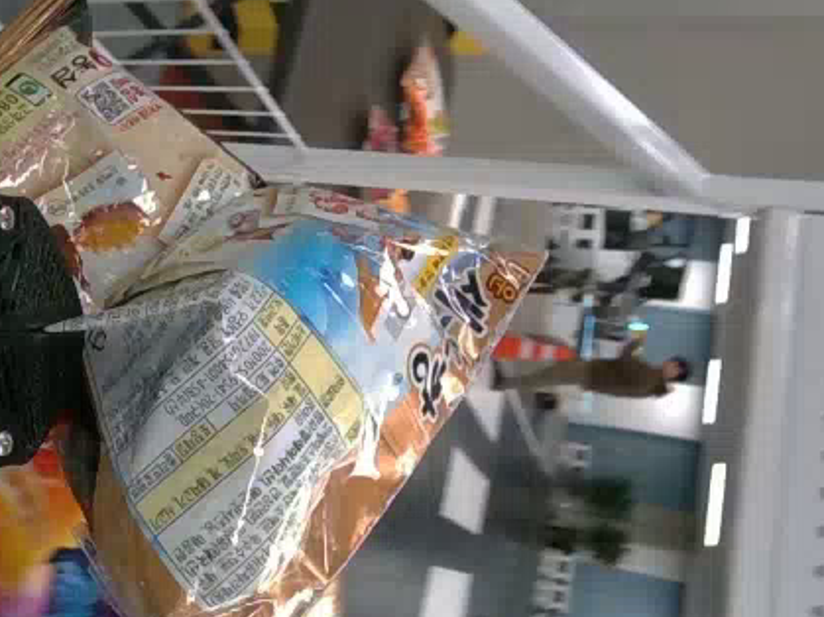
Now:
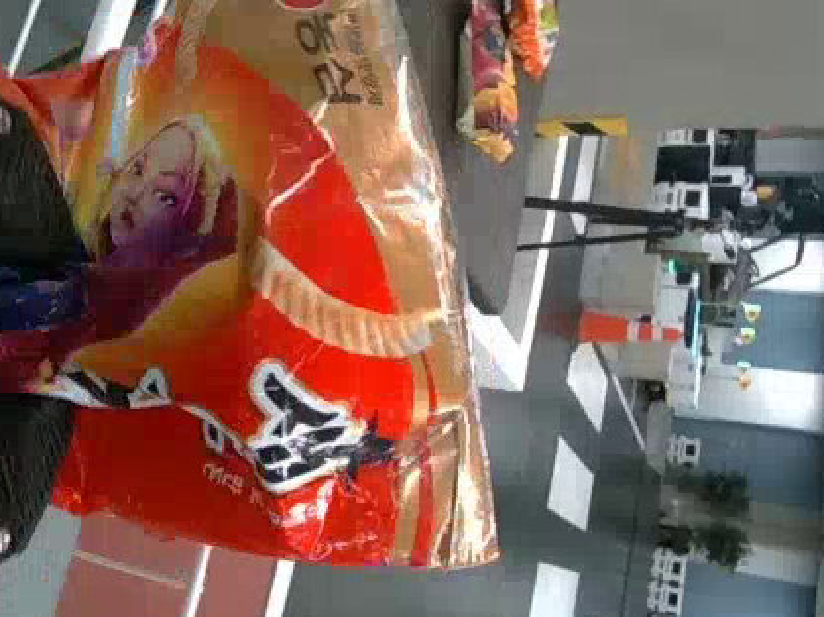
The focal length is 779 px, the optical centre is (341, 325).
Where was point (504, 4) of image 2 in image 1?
[400, 114]
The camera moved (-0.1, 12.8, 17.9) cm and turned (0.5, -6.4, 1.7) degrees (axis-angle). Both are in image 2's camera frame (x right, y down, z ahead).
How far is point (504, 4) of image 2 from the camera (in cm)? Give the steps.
Match in image 1: (400, 114)
Lens distortion: small
Without the rotation = (400, 114) rotated by (-0.5, 6.4, -1.7) degrees = (482, 115)
Parallax in y = 115 − 4 = 111 px
Pixels from centre = 115 − 325 = -210 px
Depth = (focal length × move down − pixels from centre × move ahead) / parallax = (779 × 12.8 − (-210) × 17.9) / 111 = (9971.2 − (-3759)) / 111 = 13730.2 / 111 = 123.7 cm
